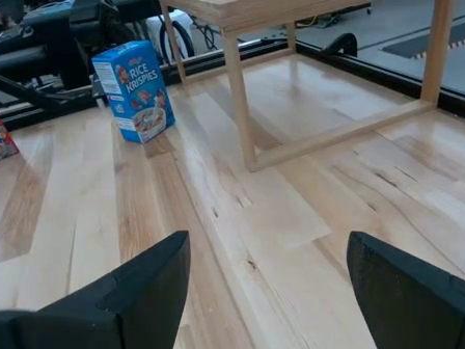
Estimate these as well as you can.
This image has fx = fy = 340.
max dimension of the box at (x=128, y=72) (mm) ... 128
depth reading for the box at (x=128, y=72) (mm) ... 439
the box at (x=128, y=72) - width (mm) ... 83
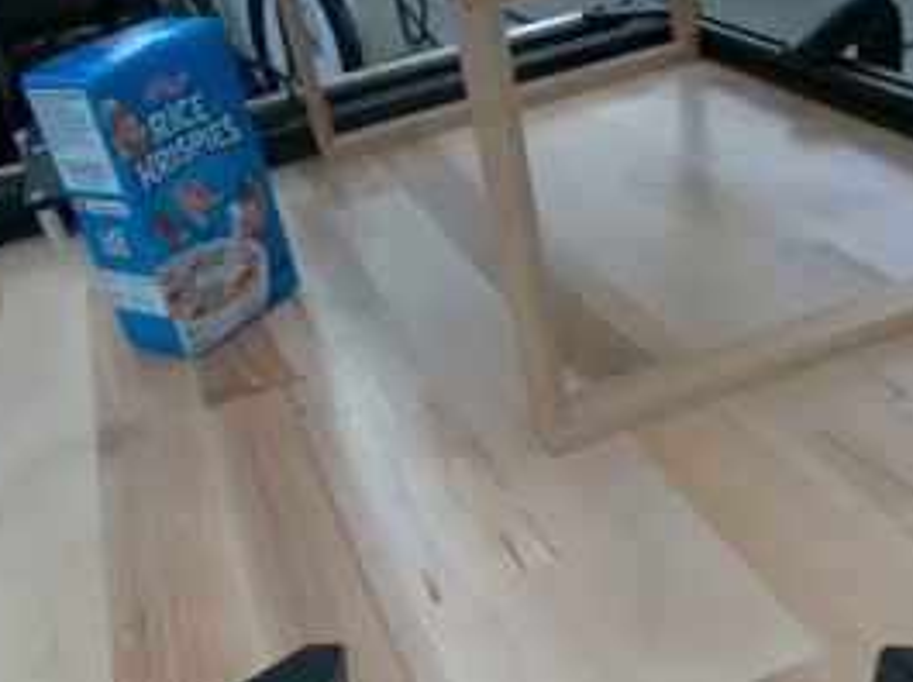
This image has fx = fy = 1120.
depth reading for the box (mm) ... 434
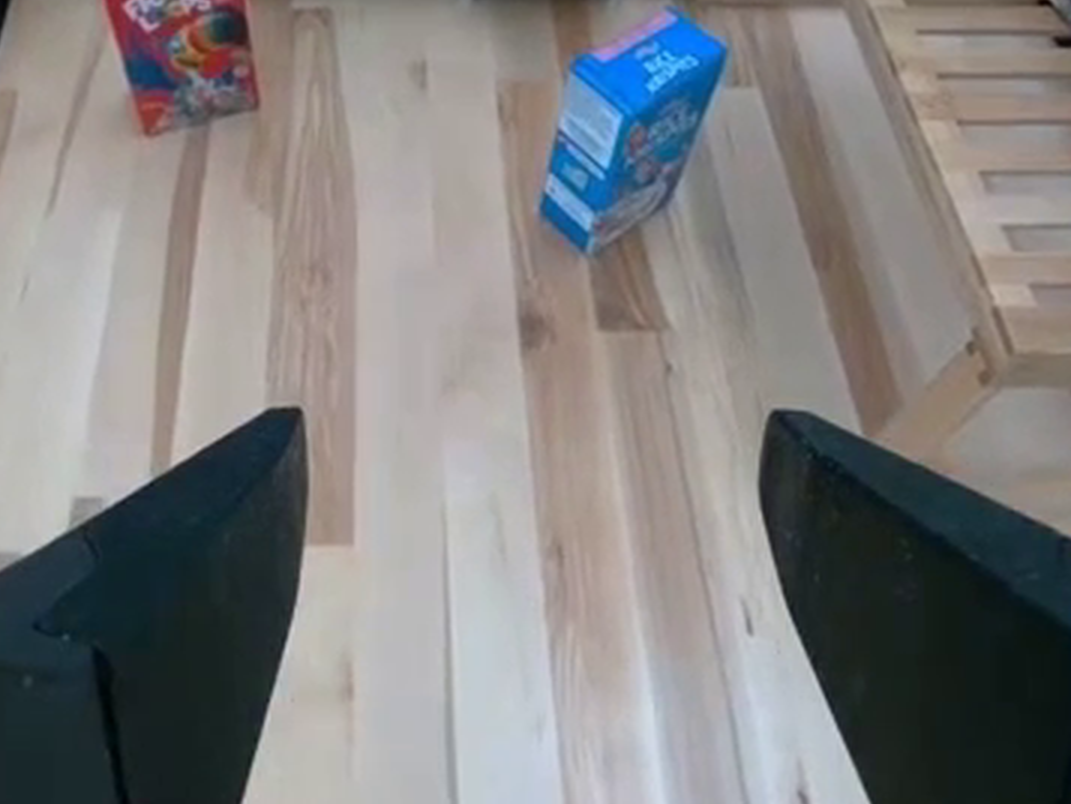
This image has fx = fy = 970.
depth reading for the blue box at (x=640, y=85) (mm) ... 472
